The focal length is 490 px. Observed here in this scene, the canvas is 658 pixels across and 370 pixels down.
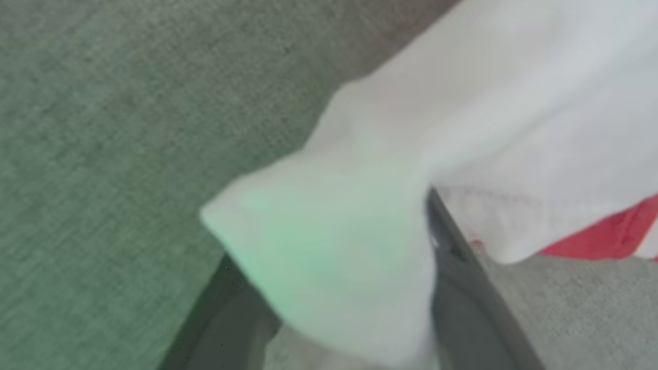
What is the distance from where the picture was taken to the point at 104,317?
0.104 m

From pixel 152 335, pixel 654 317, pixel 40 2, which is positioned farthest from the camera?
pixel 654 317

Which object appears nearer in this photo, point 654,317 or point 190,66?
point 190,66

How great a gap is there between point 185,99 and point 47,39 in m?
0.025

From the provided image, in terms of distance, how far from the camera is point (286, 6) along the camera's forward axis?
8.8 centimetres

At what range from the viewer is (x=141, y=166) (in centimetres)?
9.4

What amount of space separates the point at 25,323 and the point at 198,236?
0.122ft

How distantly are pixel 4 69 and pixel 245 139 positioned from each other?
43mm

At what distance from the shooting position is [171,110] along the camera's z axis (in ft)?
0.298

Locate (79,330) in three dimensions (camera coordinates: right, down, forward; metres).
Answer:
(-0.050, 0.029, 0.104)

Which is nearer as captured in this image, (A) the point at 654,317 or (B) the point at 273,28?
(B) the point at 273,28

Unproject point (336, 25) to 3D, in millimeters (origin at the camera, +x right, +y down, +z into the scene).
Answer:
(1, -31, 91)

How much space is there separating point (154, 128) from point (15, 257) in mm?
36

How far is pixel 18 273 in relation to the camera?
0.318ft

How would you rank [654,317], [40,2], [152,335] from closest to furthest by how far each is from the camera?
[40,2] < [152,335] < [654,317]

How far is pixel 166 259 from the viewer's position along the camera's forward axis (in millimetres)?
102

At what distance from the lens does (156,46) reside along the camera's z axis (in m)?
0.086

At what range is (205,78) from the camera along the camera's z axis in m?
0.090

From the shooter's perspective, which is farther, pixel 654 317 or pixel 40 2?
pixel 654 317

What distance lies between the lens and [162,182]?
0.096m

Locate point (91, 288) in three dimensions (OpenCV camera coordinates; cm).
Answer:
(-4.7, 2.0, 10.1)
